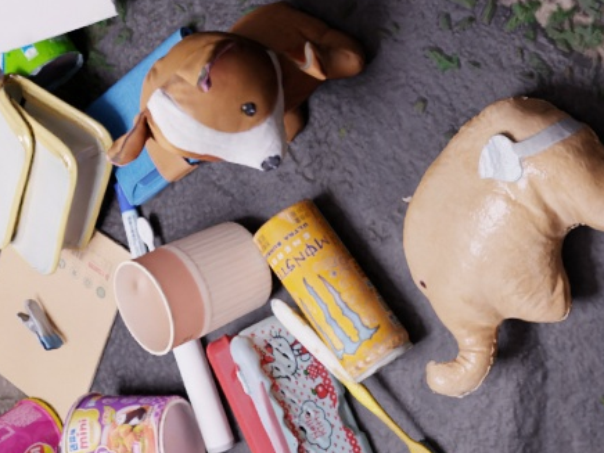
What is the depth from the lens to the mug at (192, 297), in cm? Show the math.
Edges: (122, 320), (262, 254)
Real size parallel to the image plane ≈ 13.0 cm
Apparent size = √((262 - 122)² + (320 - 254)²) = 155 px
Focal length ≈ 1270 px
Distance = focal length · real size / apparent size = 1270 · 13.0 / 155 = 106.5 cm
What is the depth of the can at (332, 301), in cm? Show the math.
Edges: (276, 214), (386, 366)
Real size parallel to the image plane ≈ 14.9 cm
Apparent size = √((386 - 276)² + (366 - 214)²) = 188 px
Distance = focal length · real size / apparent size = 1270 · 14.9 / 188 = 100.7 cm
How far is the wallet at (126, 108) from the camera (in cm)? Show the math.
Edges: (161, 42), (137, 206)
Real size parallel to the image plane ≈ 14.3 cm
Apparent size = √((161 - 137)² + (206 - 42)²) = 166 px
Distance = focal length · real size / apparent size = 1270 · 14.3 / 166 = 109.4 cm
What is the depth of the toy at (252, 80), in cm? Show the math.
Edges: (311, 14), (163, 178)
Real size parallel to the image plane ≈ 16.4 cm
Apparent size = √((311 - 163)² + (178 - 14)²) = 221 px
Distance = focal length · real size / apparent size = 1270 · 16.4 / 221 = 94.2 cm
